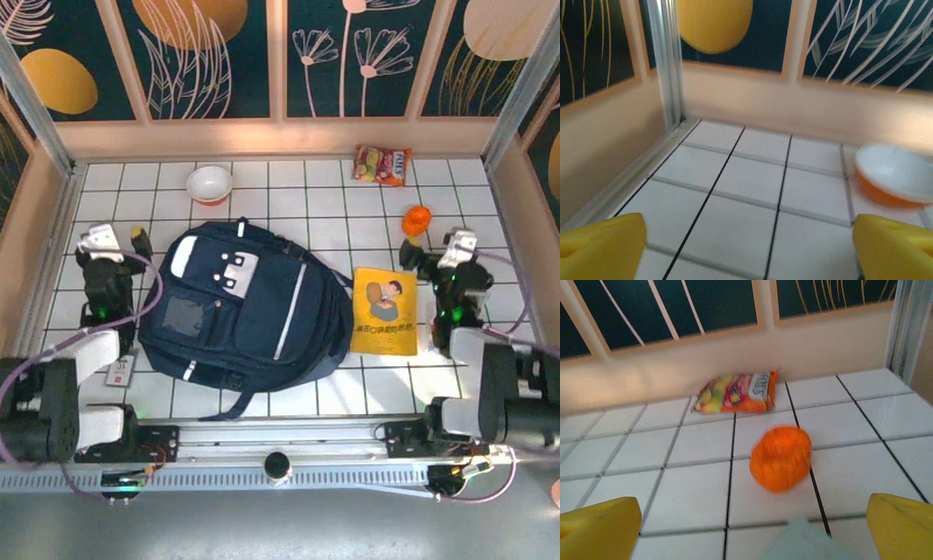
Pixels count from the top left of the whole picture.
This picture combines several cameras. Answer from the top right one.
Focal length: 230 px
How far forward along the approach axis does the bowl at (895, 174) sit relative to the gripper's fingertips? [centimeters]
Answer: About 24.5 centimeters.
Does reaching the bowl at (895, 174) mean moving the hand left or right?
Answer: Right.
